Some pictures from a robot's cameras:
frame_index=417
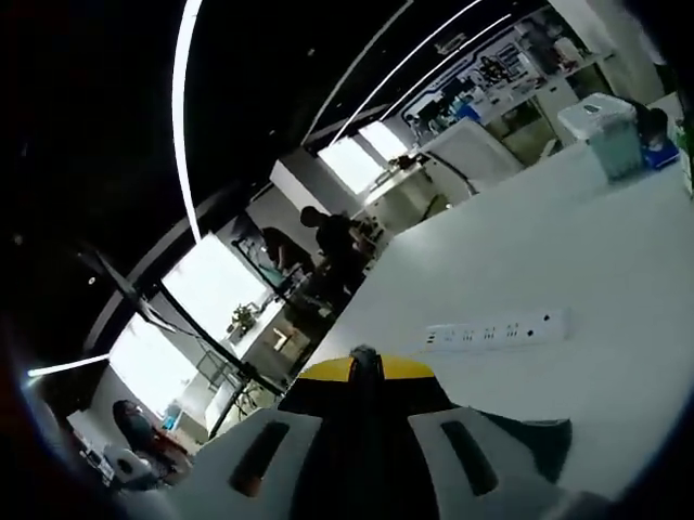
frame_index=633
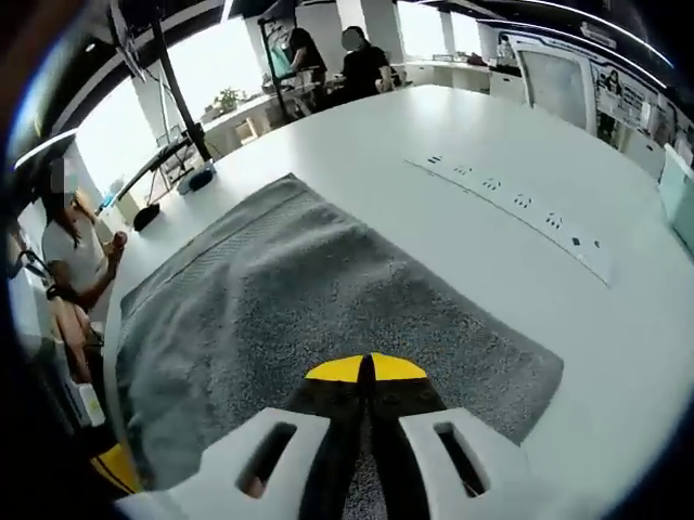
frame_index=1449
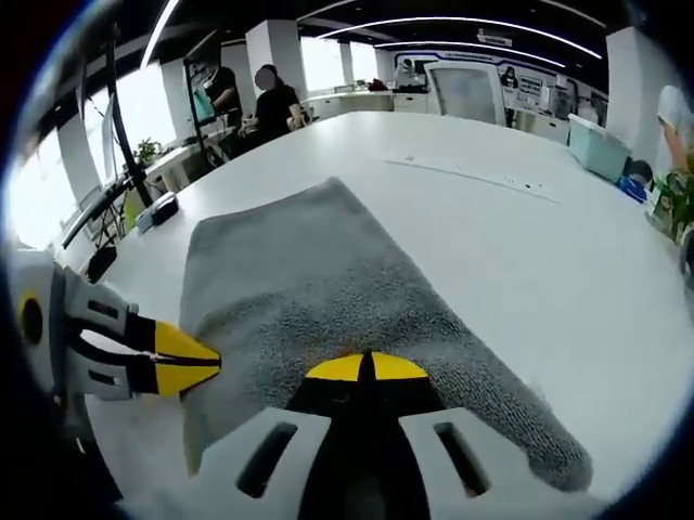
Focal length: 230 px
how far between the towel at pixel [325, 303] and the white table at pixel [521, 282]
0.15 m.
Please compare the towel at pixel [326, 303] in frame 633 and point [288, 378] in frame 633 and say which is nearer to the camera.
Point [288, 378] in frame 633.
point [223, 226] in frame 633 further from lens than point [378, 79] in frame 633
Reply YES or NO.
NO.
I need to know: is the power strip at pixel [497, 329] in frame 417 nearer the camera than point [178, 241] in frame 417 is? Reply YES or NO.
YES.
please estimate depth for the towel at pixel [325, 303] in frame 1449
0.14 m.
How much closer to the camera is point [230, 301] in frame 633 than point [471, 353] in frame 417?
0.14 m.
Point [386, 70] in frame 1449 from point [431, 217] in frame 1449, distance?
7.10 m.
